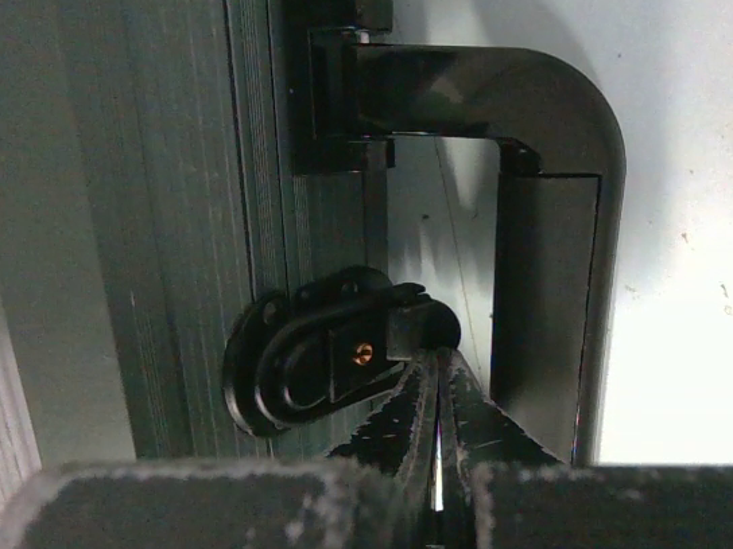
> Distance of the spot at pixel [166, 31] relative to the spot at pixel [318, 6], in cm?
The distance is about 3.0 cm.
> Would you say the spot at pixel [519, 156] is behind the spot at pixel [446, 259], depth-wise, from the camera's view?
No
> Are the camera and the spot at pixel [687, 423] separated by more than 17 cm?
No
> Let me know the depth of the spot at pixel [318, 6]. In cm, please.
Around 11.4 cm.
> Is the gap between the camera and the spot at pixel [166, 31] smaller than 4.3 cm?
No
> closer one? the spot at pixel [644, 320] / the spot at pixel [105, 43]
That would be the spot at pixel [105, 43].
